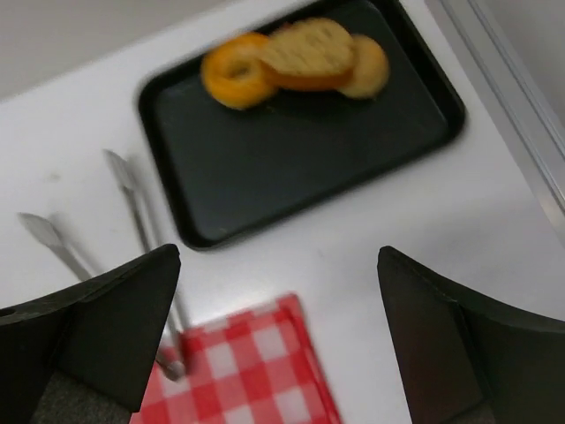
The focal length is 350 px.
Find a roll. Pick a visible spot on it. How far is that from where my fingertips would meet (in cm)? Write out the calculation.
Where the fingertips would meet: pixel (276, 254), depth ≈ 14.9 cm
Roll: pixel (372, 66), depth ≈ 36.8 cm
Ahead = object depth − fingertip depth = 36.8 − 14.9 = 21.9 cm
Right of the fingertips ≈ 9.4 cm
Down from the fingertips ≈ -17.1 cm
Straight-line distance = √(ahead² + right² + down²) = √(21.9² + 9.4² + (-17.1)²) = 29.3 cm
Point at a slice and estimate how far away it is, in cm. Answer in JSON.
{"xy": [309, 51], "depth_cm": 35.5}
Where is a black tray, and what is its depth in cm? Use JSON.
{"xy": [300, 150], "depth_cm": 40.0}
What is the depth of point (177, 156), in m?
0.420
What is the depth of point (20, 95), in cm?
47.7
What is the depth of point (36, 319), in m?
0.071
